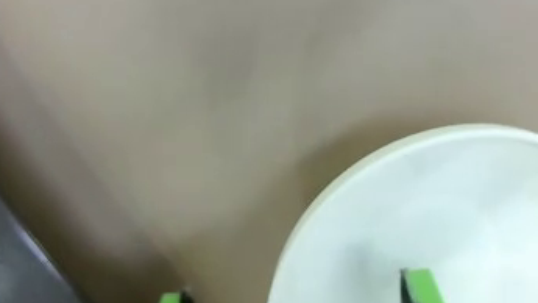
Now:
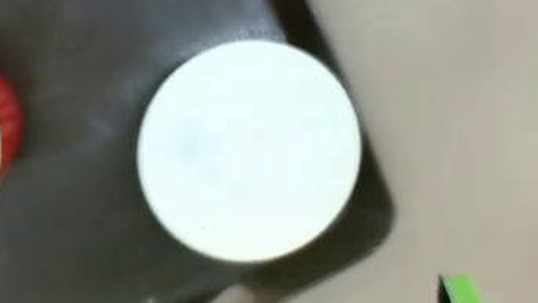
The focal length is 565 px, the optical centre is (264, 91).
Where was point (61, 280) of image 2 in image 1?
out of view
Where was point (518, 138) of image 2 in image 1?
out of view
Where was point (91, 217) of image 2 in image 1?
out of view
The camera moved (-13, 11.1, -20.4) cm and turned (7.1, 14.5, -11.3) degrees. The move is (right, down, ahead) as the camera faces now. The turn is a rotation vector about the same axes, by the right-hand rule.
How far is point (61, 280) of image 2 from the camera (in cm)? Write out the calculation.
Same point in image 1: out of view, so can't triangulate
Depth by eye ≈ 32.4 cm
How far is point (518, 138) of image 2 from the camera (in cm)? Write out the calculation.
Same point in image 1: out of view, so can't triangulate
Depth by eye ≈ 37.7 cm
